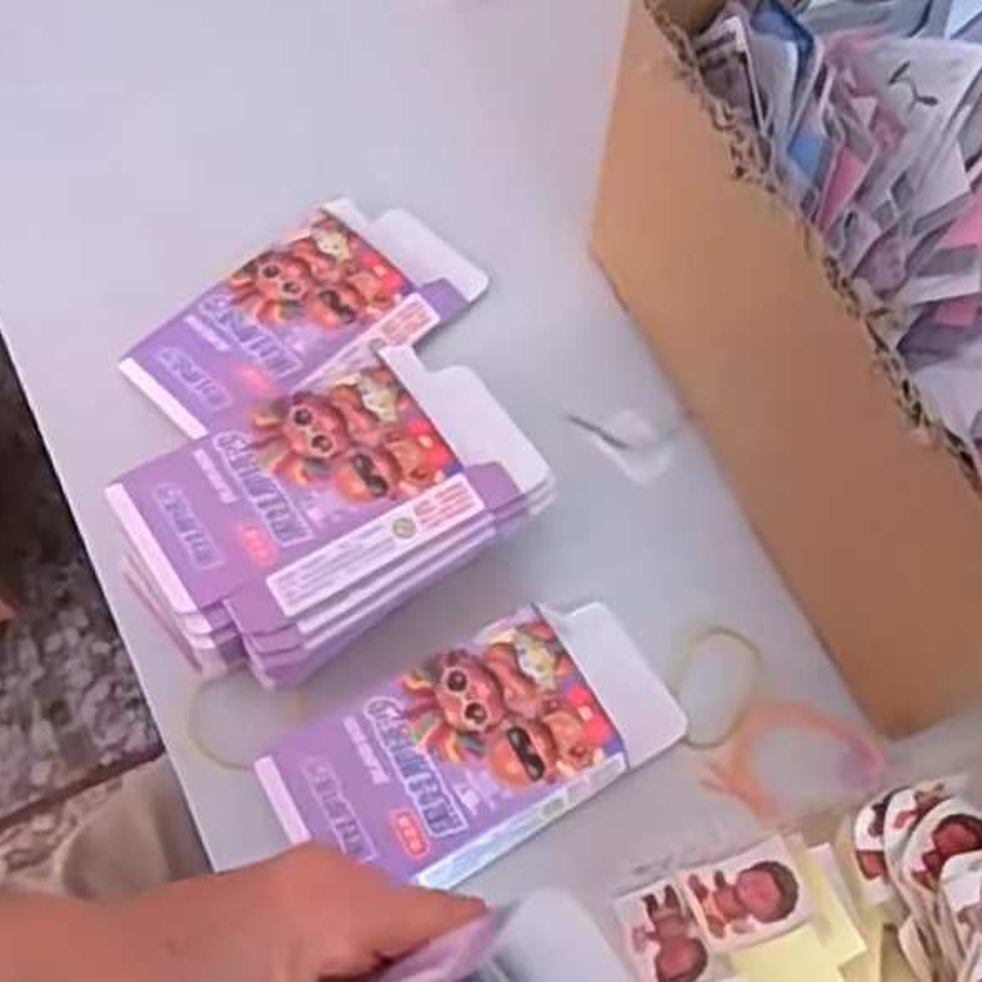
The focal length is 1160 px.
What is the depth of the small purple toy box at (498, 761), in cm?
43.5
